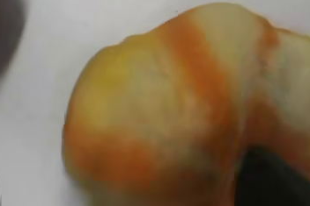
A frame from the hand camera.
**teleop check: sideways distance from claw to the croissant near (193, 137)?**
Roughly 0.7 inches right for the croissant near (193, 137).

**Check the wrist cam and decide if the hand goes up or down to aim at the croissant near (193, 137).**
Go up to aim at the croissant near (193, 137).

